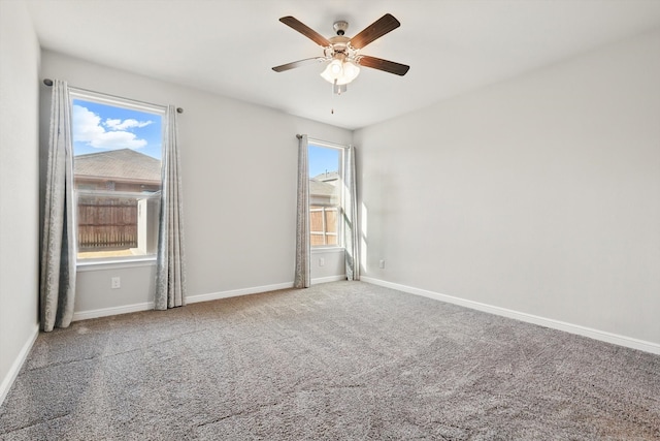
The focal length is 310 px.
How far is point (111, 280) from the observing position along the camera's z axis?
3199 millimetres

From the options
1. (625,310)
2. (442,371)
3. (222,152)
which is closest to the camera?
(442,371)

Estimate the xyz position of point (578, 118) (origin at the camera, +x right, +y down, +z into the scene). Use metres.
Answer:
(2.28, -0.94, 2.82)

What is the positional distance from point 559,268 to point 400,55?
8.26 ft

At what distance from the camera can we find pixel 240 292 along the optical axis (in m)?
4.06

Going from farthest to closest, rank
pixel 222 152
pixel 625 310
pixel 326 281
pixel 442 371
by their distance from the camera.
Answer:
pixel 326 281 > pixel 222 152 > pixel 625 310 > pixel 442 371

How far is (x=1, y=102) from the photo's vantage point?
171cm

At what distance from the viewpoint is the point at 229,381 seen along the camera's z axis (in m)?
1.95

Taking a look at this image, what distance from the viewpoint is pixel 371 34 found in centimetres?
218

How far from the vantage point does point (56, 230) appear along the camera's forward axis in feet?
9.15

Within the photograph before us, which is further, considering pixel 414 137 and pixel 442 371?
pixel 414 137

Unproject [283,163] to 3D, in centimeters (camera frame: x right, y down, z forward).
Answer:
(-68, -82, 443)

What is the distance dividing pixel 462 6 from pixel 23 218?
352 centimetres

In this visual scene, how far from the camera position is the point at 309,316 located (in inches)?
128

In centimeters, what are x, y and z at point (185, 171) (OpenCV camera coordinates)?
(-171, -57, 363)

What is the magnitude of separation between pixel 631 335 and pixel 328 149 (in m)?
4.18

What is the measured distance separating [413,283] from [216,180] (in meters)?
2.96

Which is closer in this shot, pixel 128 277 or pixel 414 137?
pixel 128 277

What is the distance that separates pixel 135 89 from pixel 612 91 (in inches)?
180

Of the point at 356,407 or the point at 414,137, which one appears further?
the point at 414,137

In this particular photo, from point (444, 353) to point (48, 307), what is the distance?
3405 mm

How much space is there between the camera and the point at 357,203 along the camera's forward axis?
5.16 m

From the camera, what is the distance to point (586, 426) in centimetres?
157
